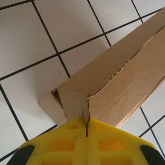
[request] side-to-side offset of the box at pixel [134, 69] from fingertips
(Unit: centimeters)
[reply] 4.1 cm to the right
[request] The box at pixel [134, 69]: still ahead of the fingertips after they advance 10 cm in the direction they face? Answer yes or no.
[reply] no
